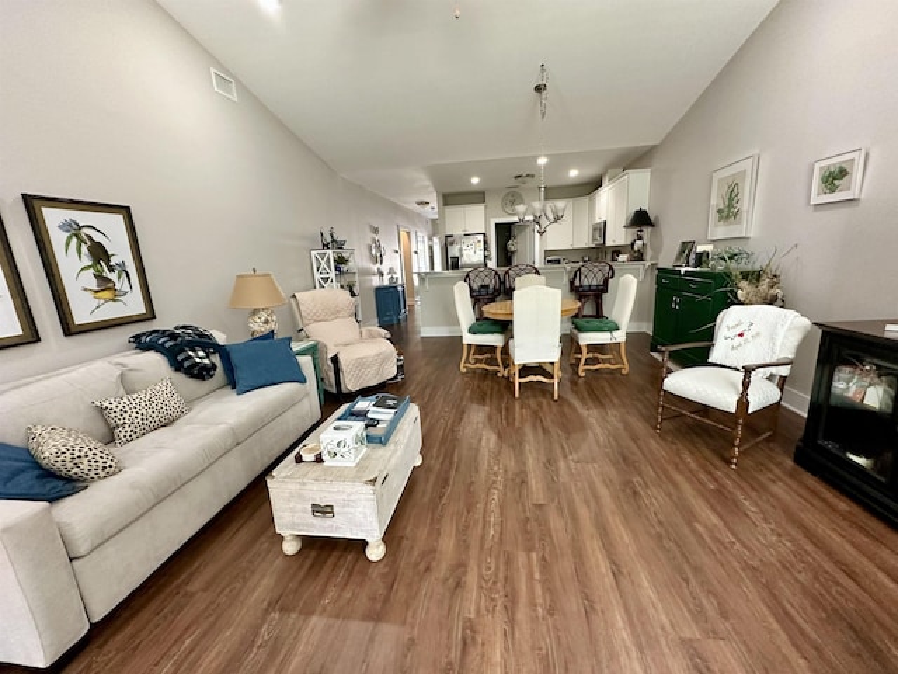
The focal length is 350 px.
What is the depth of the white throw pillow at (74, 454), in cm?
141.5
